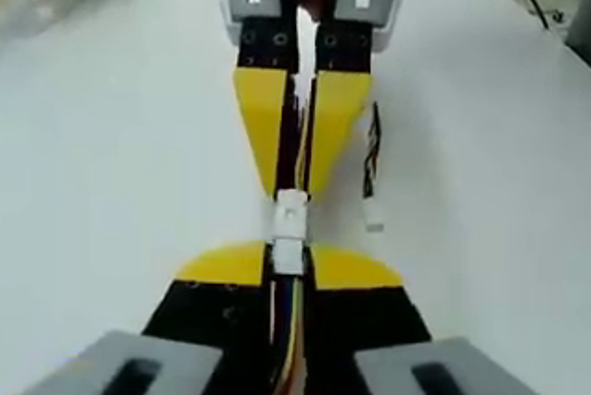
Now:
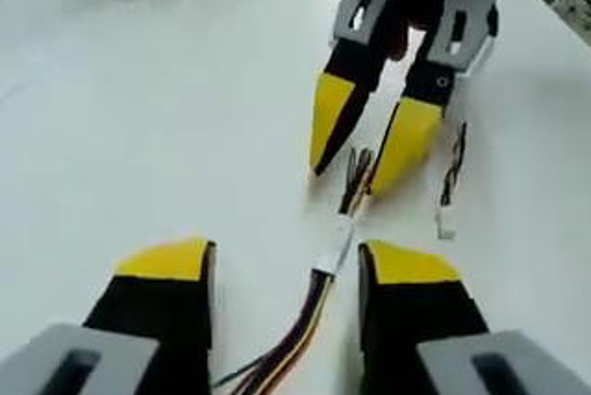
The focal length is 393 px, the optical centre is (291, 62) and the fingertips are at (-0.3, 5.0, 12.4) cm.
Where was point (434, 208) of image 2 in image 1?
[359, 201]
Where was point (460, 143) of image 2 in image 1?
[375, 125]
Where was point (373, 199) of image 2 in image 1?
[310, 195]
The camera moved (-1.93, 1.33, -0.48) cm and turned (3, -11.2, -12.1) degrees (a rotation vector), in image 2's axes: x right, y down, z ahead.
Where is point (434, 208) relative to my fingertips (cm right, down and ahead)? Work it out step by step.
Same point in image 1: (359, 201)
Lens distortion: too large to triangulate
Estimated depth ≈ 18.1 cm
Right of the camera ≈ 7.3 cm
Down from the camera ≈ 7.5 cm
Offset = (right, down, depth) − fingertips = (7.3, 7.5, 18.1) − (-0.3, 5.0, 12.4) = (7.6, 2.5, 5.7) cm
Between the fingers? no
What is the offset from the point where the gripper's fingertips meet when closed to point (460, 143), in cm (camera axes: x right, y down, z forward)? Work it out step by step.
Same point in image 1: (375, 125)
Lens distortion: too large to triangulate
Estimated depth ≈ 22.6 cm
Right of the camera ≈ 10.5 cm
Down from the camera ≈ 5.1 cm
Offset = (right, down, depth) − fingertips = (10.5, 5.1, 22.6) − (-0.3, 5.0, 12.4) = (10.8, 0.1, 10.2) cm
Between the fingers? no
